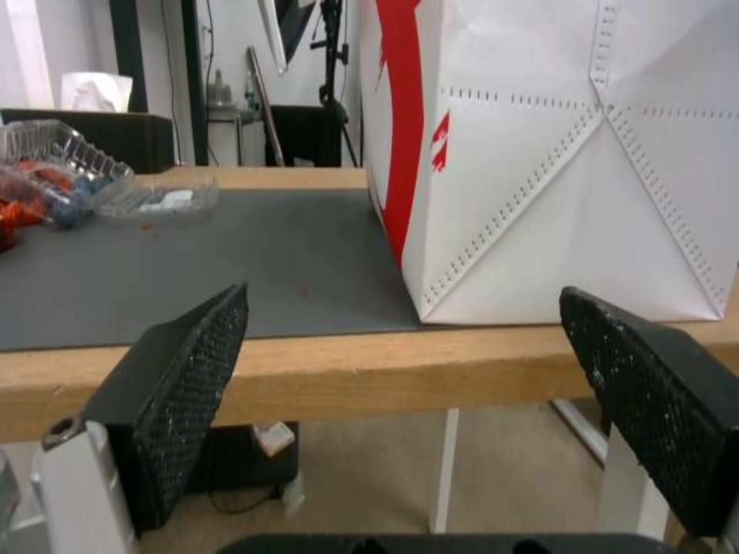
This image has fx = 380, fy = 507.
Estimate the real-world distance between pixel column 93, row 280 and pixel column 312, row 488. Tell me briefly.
Close to 1.026 metres.
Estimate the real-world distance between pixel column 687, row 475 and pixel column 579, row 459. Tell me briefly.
Close to 1.565 metres.
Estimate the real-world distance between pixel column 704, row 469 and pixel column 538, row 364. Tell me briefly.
Close to 0.120 metres.
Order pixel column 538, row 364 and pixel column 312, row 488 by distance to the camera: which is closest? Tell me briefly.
Closer: pixel column 538, row 364
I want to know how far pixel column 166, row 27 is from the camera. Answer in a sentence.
It's 1.073 metres away.
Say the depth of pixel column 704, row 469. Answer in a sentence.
It's roughly 0.070 metres from the lens.
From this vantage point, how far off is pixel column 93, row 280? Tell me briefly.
0.268 metres from the camera.
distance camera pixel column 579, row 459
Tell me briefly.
Around 1.385 metres.
